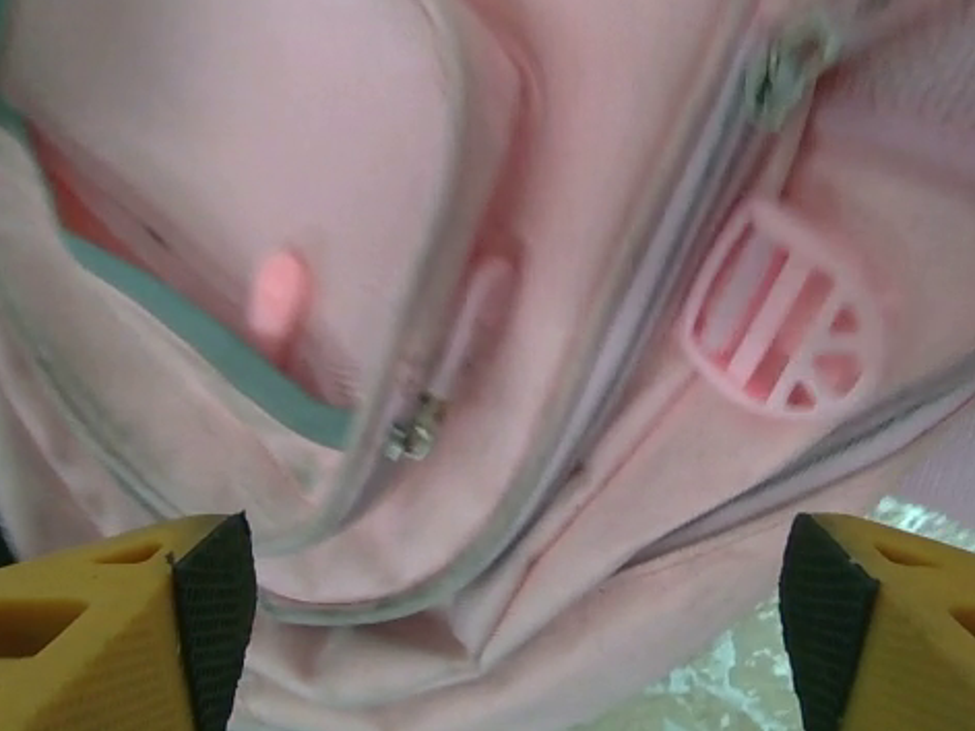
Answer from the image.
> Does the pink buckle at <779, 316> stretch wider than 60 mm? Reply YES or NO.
NO
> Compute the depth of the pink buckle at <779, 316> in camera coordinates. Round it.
14 cm
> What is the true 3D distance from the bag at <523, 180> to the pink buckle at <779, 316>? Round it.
5 cm
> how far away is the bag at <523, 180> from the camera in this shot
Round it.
16 cm
